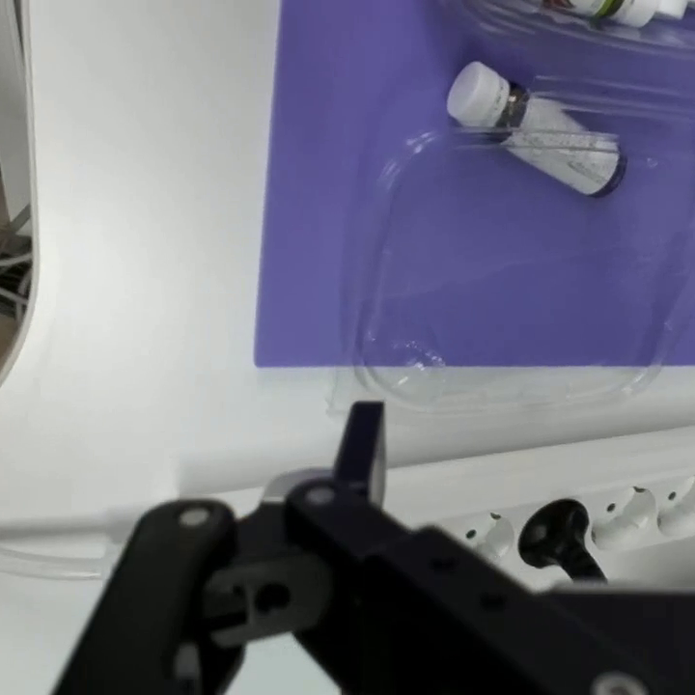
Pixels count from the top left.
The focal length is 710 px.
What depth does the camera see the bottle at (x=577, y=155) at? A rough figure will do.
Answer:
The bottle at (x=577, y=155) sits about 29 cm away.
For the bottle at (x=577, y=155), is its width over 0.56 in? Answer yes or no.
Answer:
yes
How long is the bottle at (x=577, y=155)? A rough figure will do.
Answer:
Best guess, 8 cm.
